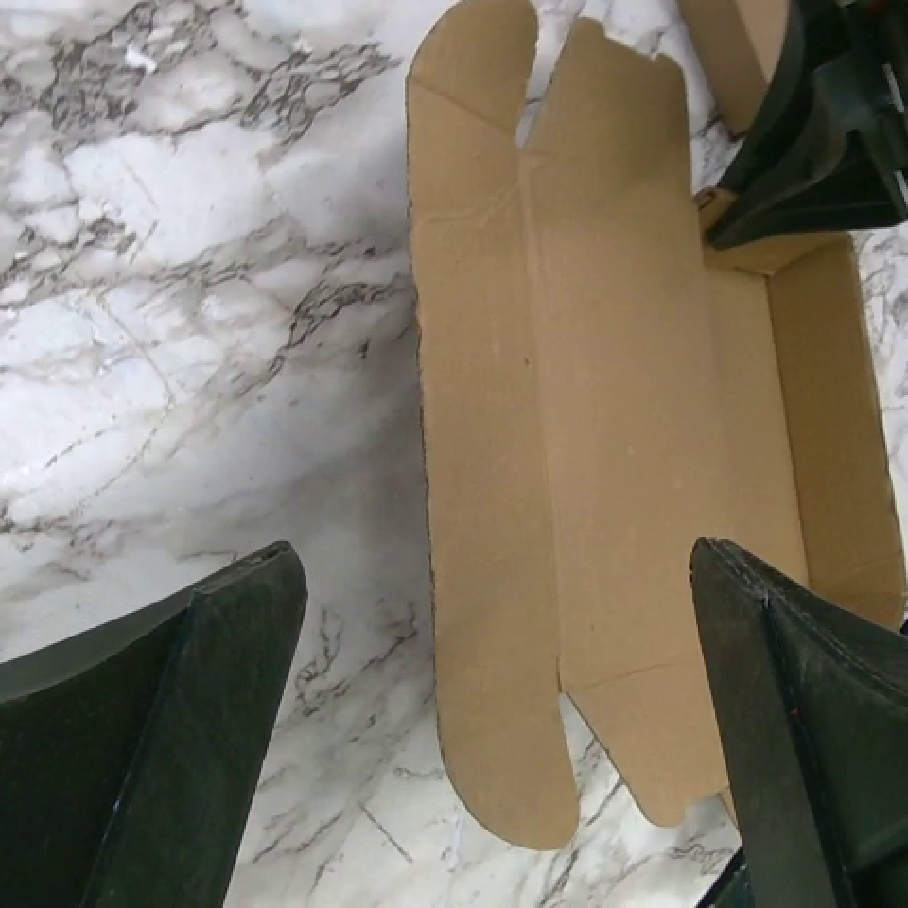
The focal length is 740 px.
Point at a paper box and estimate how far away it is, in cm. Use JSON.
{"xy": [642, 392], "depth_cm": 26.3}
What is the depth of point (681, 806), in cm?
23.2
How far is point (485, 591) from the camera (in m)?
0.203
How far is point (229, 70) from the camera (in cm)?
24.6
